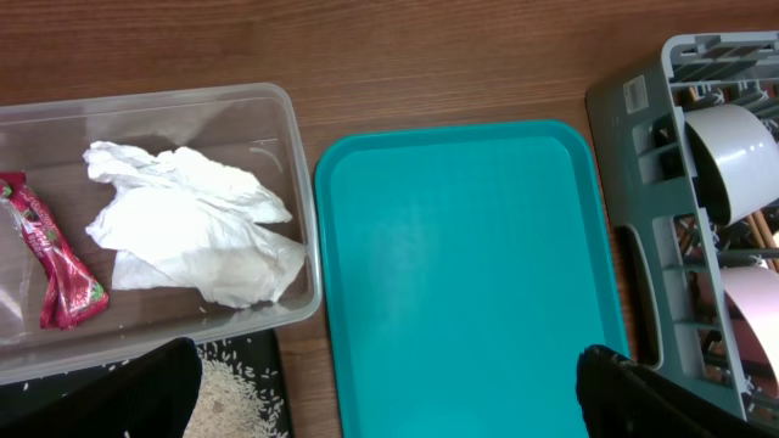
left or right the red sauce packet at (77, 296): left
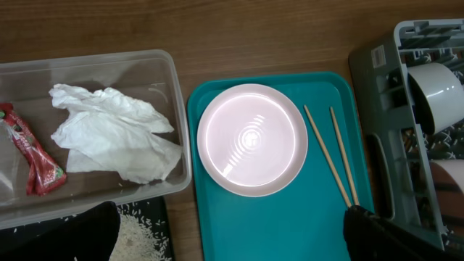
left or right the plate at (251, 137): right
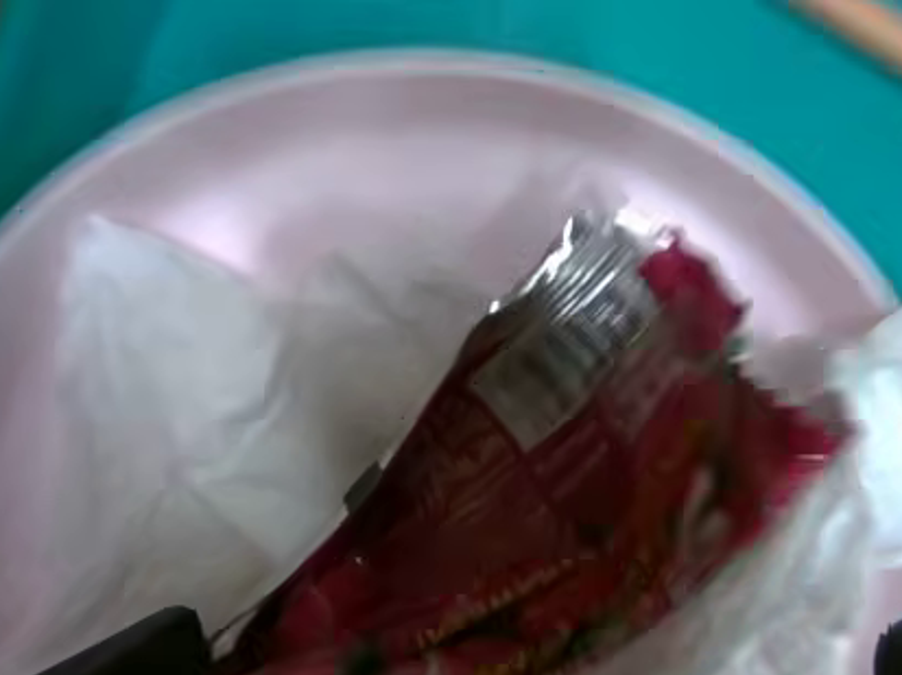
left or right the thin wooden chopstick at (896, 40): right
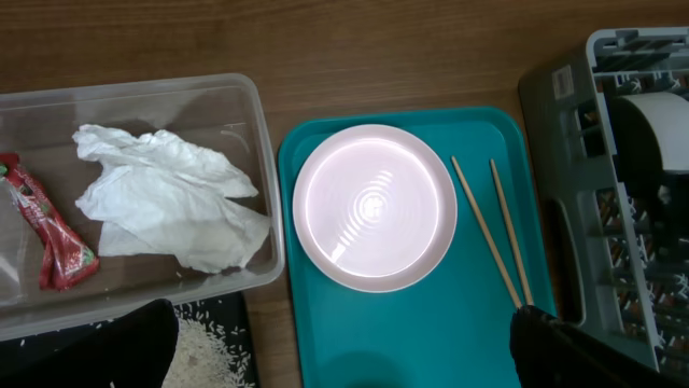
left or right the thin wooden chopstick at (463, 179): right
